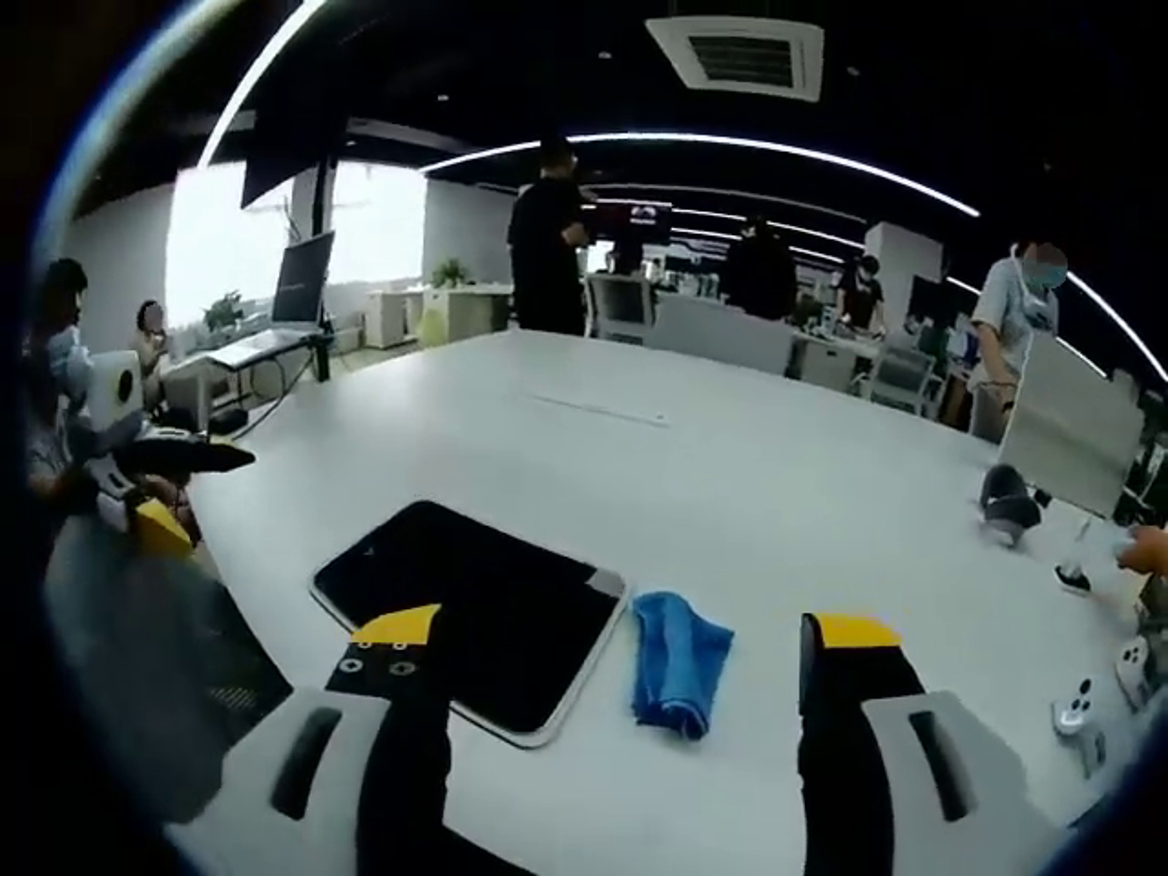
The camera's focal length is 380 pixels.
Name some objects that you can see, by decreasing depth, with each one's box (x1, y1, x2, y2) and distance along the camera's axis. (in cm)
1. green potted plant: [431, 257, 471, 288]; 384.0 cm
2. white cabinet: [365, 292, 407, 349]; 379.7 cm
3. white cabinet: [423, 285, 511, 341]; 372.2 cm
4. black monitor: [588, 203, 672, 245]; 268.0 cm
5. office chair: [586, 274, 653, 343]; 221.2 cm
6. office chair: [861, 343, 934, 416]; 209.8 cm
7. silver laptop: [208, 232, 334, 369]; 70.0 cm
8. black monitor: [272, 232, 334, 325]; 68.2 cm
9. black tablet: [314, 502, 626, 748]; 24.6 cm
10. blue cloth: [633, 591, 734, 741]; 20.8 cm

